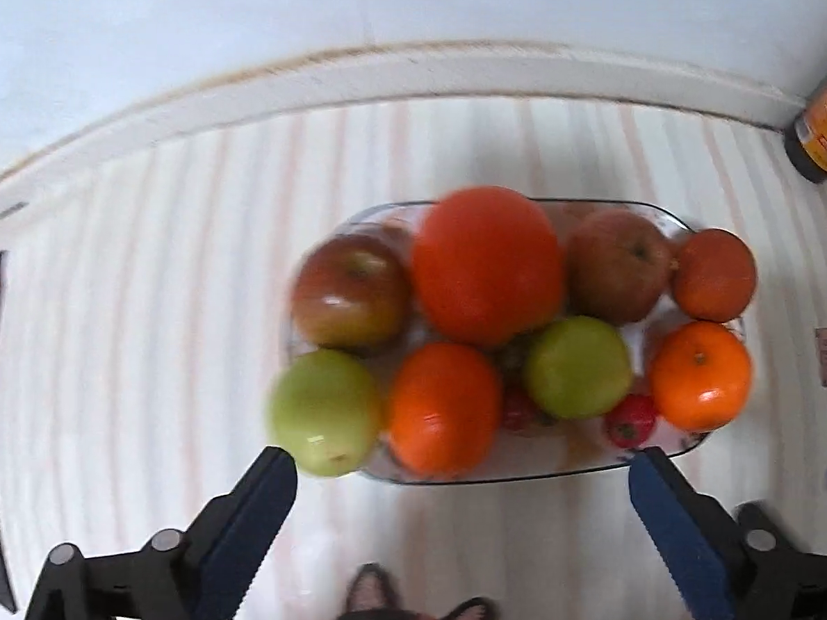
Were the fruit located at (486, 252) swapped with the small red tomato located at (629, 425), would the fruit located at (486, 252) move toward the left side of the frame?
no
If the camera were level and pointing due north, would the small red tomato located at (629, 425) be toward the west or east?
east
